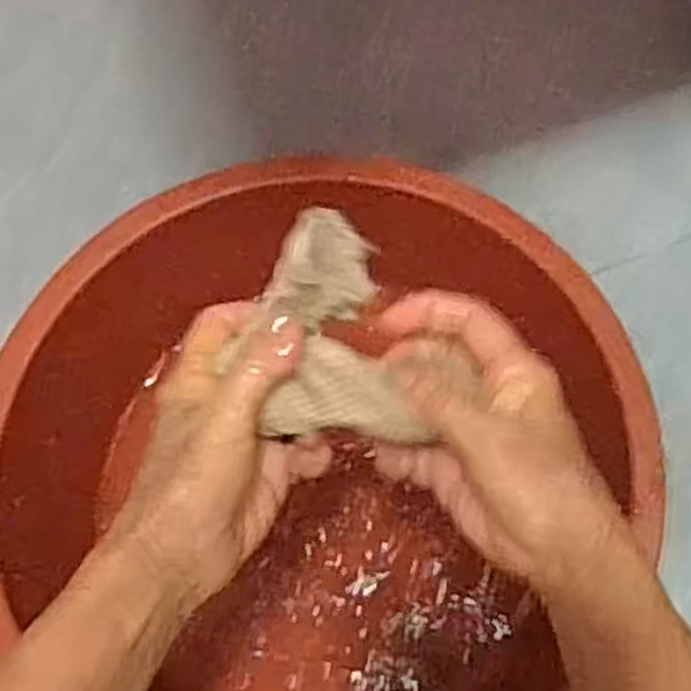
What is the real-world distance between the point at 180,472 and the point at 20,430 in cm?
22.3

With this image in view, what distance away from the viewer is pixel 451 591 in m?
0.59

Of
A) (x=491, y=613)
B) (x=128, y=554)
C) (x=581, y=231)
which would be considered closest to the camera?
(x=128, y=554)

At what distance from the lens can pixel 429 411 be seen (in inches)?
14.59

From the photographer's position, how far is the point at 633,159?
2.315 feet

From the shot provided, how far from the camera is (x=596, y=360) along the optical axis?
53.1cm

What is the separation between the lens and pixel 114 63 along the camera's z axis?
0.77m

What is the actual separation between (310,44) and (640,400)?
436 millimetres

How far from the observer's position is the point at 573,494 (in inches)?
13.76

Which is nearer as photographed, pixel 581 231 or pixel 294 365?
pixel 294 365

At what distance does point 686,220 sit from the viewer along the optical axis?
68.3 centimetres

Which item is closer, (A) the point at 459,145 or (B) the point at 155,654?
(B) the point at 155,654

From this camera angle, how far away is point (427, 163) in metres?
0.73

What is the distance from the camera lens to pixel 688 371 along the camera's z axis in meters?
0.64

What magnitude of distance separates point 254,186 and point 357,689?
0.32 metres

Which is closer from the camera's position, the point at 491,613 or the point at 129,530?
the point at 129,530

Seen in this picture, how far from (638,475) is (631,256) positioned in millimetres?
231

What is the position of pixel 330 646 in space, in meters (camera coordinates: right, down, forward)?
(-0.008, 0.191, 0.589)

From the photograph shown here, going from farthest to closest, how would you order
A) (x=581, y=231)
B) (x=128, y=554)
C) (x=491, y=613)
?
1. (x=581, y=231)
2. (x=491, y=613)
3. (x=128, y=554)

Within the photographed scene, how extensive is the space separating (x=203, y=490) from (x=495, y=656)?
0.962 feet

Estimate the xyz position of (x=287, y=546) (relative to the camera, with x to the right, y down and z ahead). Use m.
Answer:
(-0.037, 0.132, 0.609)

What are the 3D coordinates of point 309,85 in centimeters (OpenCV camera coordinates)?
(-2.9, -22.1, 77.0)

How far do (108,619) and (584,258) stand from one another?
46.4 cm
